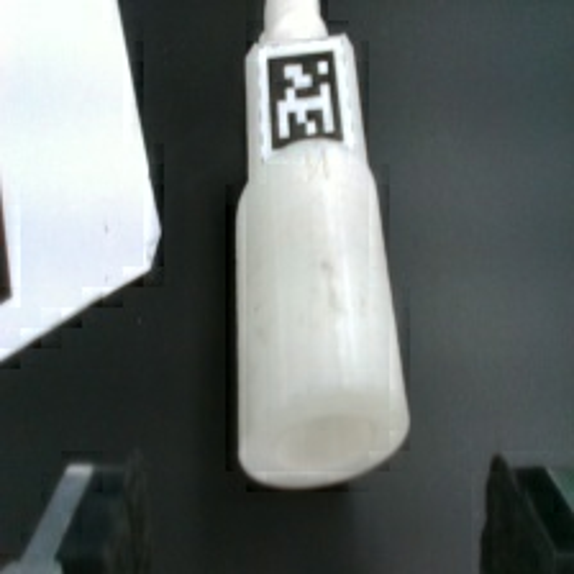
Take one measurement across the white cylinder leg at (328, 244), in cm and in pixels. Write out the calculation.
Real size ≈ 3.7 cm
Endpoints: (237, 244), (383, 244)
Size in the image = 383 - 237 = 146 px
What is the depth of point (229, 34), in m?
0.156
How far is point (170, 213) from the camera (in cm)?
14.0
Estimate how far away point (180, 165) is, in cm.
14.4
